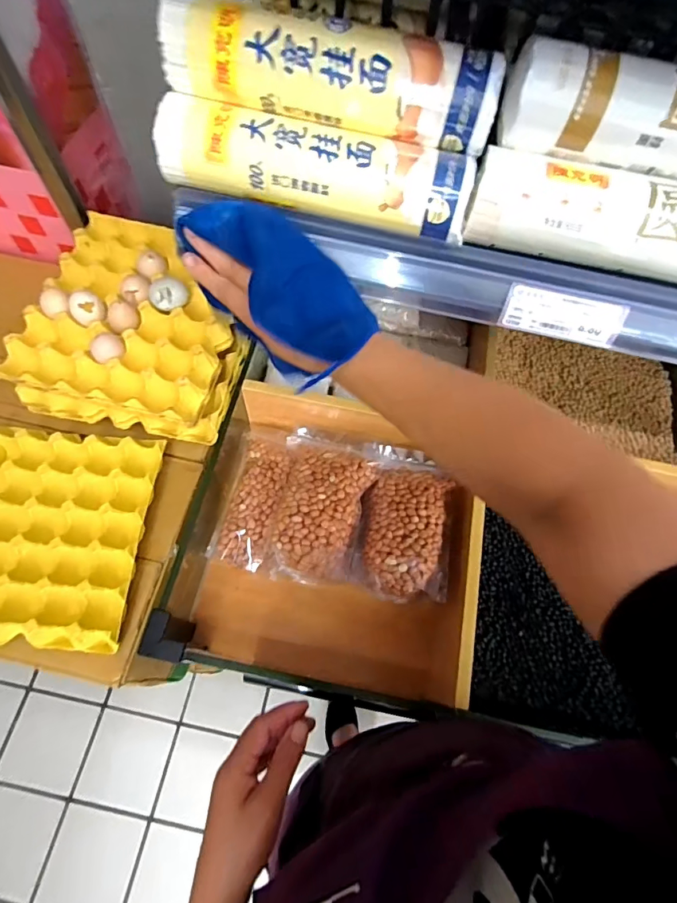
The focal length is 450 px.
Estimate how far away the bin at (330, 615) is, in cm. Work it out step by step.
Edge pixels: (180, 528), (480, 581)
Actual span ≈ 40.7 cm
Span in pixels = √((480 - 180)² + (581 - 528)²) = 305 px
Distance = focal length · actual span / span in pixels = 450 · 40.7 / 305 = 60.0 cm
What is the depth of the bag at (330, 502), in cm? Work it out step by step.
Edge pixels: (334, 445), (311, 579)
Actual span ≈ 17.3 cm
Span in pixels = √((334 - 311)² + (579 - 445)²) = 136 px
Distance = focal length · actual span / span in pixels = 450 · 17.3 / 136 = 57.2 cm
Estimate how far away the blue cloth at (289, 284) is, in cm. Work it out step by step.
Edge pixels: (207, 202), (341, 367)
Actual span ≈ 17.2 cm
Span in pixels = √((341 - 207)² + (367 - 202)²) = 213 px
Distance = focal length · actual span / span in pixels = 450 · 17.2 / 213 = 36.3 cm
